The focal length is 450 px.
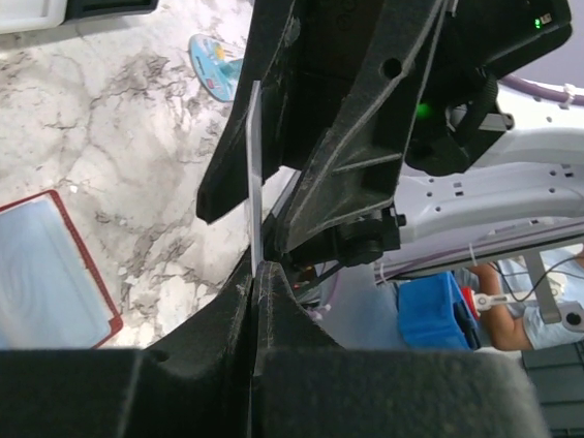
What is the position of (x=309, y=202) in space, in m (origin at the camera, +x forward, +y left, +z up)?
(0.158, -0.006, 0.006)

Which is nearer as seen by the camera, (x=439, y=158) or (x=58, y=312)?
(x=58, y=312)

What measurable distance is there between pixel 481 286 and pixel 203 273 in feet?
4.678

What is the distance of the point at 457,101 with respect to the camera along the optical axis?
29.7 centimetres

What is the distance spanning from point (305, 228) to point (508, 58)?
0.643 ft

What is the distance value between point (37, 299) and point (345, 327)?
49.0cm

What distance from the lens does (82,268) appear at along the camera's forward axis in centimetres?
29.3

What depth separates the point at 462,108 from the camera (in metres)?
0.310

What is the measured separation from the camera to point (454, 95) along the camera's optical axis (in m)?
0.294

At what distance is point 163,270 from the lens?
1.189 feet

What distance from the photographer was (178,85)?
448mm

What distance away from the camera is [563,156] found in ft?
1.216

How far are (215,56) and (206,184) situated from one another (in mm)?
407

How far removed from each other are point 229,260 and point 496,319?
1.405 m

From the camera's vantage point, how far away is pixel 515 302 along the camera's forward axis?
1.537 metres

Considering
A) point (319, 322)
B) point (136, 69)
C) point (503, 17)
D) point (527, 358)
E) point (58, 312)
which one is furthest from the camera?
point (527, 358)

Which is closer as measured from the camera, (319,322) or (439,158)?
(439,158)

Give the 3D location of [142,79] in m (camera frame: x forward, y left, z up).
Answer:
(0.398, 0.135, 0.126)

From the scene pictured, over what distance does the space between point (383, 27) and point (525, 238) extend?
0.702m

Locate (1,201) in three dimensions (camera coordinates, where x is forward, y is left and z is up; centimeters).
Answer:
(25.5, 17.0, 1.0)

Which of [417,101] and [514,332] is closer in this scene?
[417,101]

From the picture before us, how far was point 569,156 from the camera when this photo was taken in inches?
14.62

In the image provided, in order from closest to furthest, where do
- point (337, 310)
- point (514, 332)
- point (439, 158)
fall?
point (439, 158) < point (337, 310) < point (514, 332)
